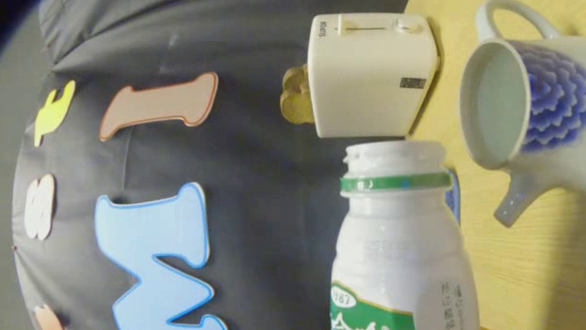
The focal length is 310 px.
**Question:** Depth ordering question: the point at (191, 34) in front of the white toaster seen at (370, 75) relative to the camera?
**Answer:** no

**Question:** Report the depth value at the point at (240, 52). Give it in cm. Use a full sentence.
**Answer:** Looking through the camera, the point at (240, 52) is about 69.9 cm away.

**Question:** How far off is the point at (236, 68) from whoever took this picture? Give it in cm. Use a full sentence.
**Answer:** The range from the camera to the point at (236, 68) is 67.9 cm.

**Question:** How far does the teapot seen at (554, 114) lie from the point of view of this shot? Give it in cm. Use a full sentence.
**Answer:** The distance from the camera to the teapot seen at (554, 114) is 8.6 cm.

